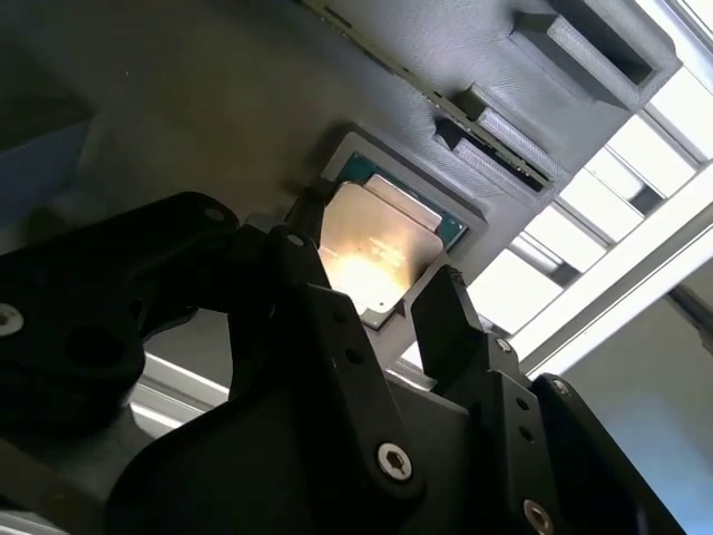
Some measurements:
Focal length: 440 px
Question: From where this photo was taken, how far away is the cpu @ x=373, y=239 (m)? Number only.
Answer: 0.148

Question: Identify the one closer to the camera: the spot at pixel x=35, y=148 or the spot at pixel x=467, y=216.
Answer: spot at pixel x=35, y=148

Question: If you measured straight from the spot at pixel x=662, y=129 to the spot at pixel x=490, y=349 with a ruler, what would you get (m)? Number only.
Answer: 0.107

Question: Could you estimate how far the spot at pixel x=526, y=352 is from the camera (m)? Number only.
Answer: 0.205

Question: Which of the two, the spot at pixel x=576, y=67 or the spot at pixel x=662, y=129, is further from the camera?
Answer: spot at pixel x=662, y=129

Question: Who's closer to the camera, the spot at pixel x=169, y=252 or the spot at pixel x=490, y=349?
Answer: spot at pixel x=169, y=252

